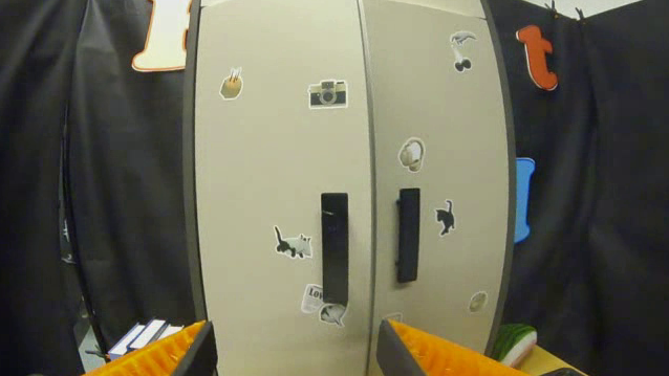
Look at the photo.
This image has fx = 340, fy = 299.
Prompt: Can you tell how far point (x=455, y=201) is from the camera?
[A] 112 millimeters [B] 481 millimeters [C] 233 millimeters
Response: [B]

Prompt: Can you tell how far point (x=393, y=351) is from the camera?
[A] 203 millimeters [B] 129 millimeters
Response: [B]

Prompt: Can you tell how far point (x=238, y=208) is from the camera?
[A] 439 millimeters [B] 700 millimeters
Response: [A]

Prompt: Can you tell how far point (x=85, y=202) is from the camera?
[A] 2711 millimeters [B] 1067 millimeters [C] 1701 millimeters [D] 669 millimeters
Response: [D]

